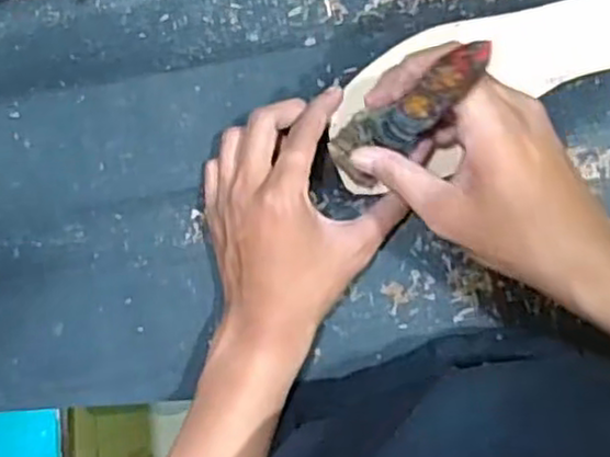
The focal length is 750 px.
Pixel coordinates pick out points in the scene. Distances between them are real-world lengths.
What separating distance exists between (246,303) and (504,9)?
0.25 metres

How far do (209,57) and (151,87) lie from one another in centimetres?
4.5

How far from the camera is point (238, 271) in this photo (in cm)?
46.2

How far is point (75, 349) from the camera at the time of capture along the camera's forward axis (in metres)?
0.52

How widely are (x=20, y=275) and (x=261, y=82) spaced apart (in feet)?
0.71

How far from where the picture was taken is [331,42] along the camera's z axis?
49.2 cm

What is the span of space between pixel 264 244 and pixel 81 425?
1.02 m

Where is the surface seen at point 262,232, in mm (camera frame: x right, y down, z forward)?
(-26, 2, 444)

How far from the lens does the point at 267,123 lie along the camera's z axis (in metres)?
0.46

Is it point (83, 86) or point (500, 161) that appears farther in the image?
point (83, 86)

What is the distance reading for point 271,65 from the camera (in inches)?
19.47

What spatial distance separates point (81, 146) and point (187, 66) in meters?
0.09

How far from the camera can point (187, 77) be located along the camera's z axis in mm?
499

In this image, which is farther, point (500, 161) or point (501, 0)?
point (501, 0)

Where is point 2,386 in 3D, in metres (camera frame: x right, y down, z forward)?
(-0.209, 0.108, 0.517)

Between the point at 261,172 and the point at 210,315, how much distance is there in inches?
4.40

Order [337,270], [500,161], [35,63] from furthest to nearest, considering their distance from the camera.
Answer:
1. [35,63]
2. [337,270]
3. [500,161]

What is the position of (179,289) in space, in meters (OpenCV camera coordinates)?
(-0.086, 0.040, 0.511)

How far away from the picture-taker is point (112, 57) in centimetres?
51.6

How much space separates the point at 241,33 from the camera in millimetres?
509

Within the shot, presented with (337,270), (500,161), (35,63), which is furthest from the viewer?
(35,63)

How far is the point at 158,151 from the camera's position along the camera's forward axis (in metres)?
0.50
